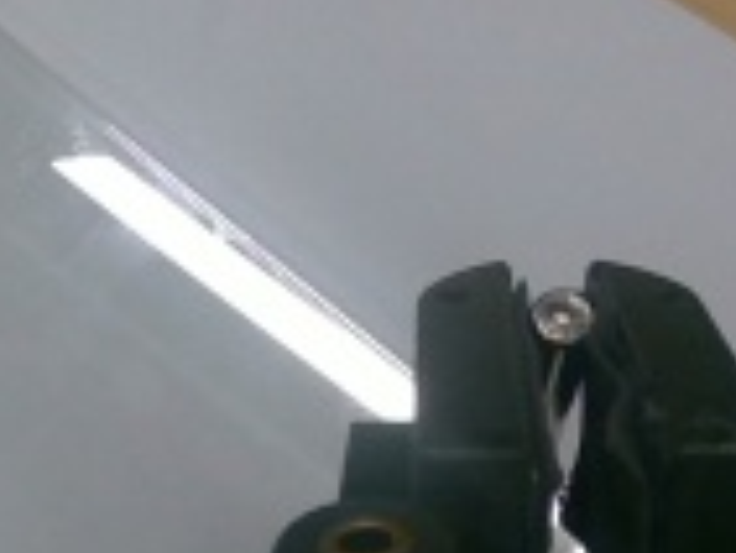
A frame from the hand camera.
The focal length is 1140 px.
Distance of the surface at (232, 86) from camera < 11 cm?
nope

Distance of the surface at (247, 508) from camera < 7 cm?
nope

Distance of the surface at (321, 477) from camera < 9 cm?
nope

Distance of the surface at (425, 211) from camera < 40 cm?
yep

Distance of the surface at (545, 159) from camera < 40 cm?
yep

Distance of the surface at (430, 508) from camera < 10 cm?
yep

